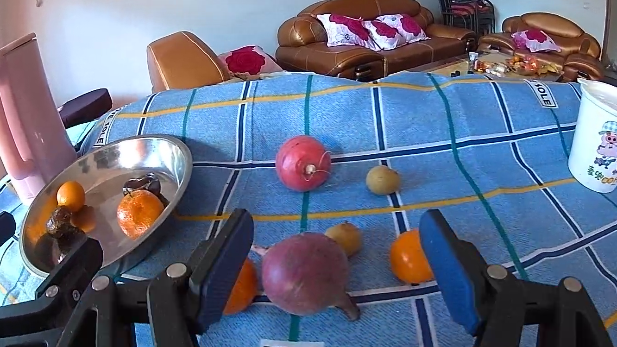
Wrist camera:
To have a horizontal scan of the image reach the purple-red root-like fruit at 305,274 before the orange at 408,256, should it begin at the left or right edge?
left
Turn the image a quarter turn anticlockwise: which of the orange at 408,256 or the small tan fruit at 382,179 is then nearer the right-hand edge?
the orange
Suppose a depth-based mist overlay is applied to the picture. Which of the purple-red root-like fruit at 305,274 or the small tan fruit at 382,179 would be hidden less by the mist?
the purple-red root-like fruit
Were the blue checked cloth at 471,143 exchanged with an item placed at the very middle of the picture, in which direction, right or left, would the blue checked cloth at 471,143 be carried?
left
Should I advise someone starting from the purple-red root-like fruit at 305,274 to search to the left in the image for the orange at 408,256?
no
